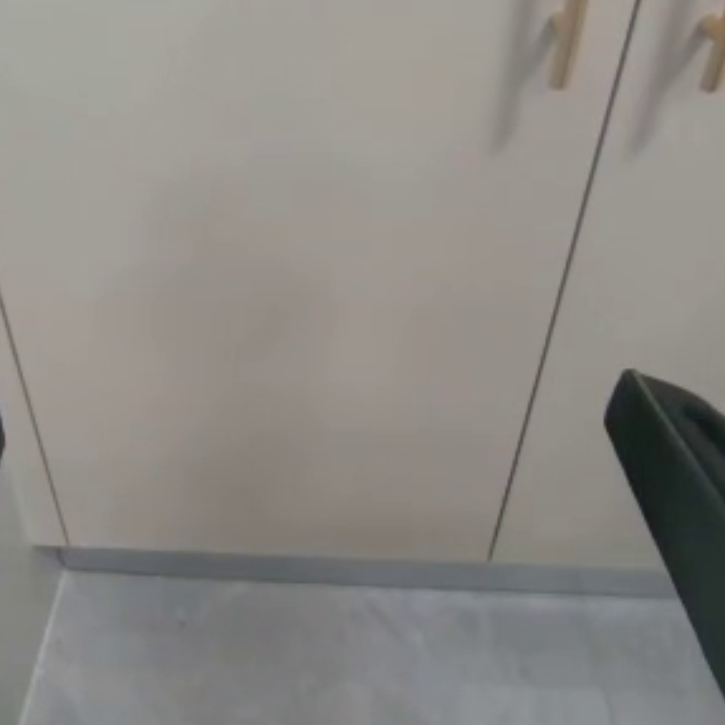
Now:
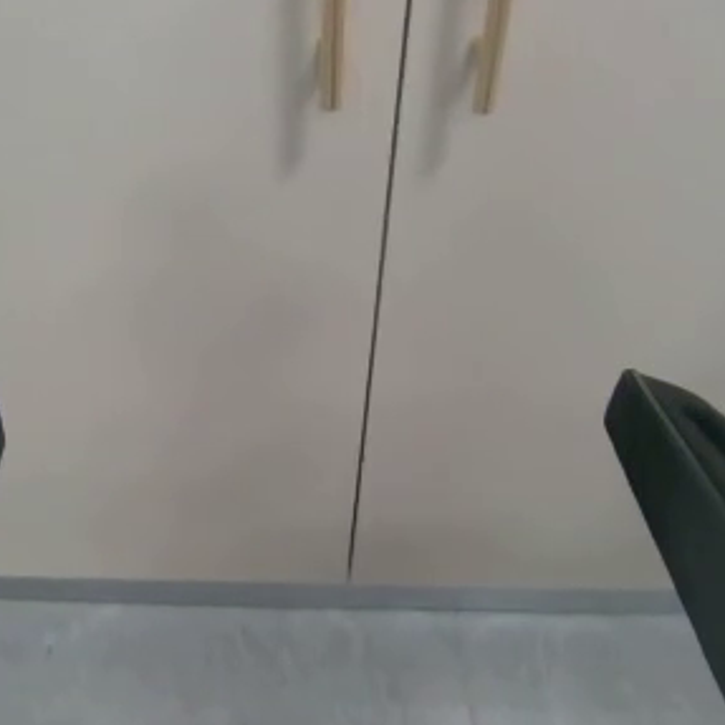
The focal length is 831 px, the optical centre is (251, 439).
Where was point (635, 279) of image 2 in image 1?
out of view
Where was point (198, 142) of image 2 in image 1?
[417, 119]
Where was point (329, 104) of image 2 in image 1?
[557, 83]
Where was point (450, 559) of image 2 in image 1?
[593, 540]
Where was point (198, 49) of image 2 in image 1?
[433, 26]
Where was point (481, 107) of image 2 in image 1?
[709, 84]
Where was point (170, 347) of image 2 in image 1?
[355, 322]
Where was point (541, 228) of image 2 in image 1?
out of view
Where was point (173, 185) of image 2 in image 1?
[385, 161]
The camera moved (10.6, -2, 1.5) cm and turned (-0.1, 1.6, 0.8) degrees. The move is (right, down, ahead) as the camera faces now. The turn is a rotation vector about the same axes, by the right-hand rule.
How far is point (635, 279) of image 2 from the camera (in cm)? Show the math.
Match in image 1: out of view, so can't triangulate
Depth by eye ≈ 51.2 cm
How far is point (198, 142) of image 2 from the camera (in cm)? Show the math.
Match in image 1: (417, 119)
Lens distortion: small
With the camera's turn undone = (417, 119) rotated by (0.1, -1.6, -0.8) degrees = (389, 117)
Disparity in x = 389 − 198 = 191 px
Pixels from centre = 389 − 251 = 138 px
Depth = (focal length × move right − pixels from centre × move ahead) / disparity = (831 × 10.6 − 138 × 1.5) / 191 = (8808.6 − 207) / 191 = 8601.6 / 191 = 45.0 cm
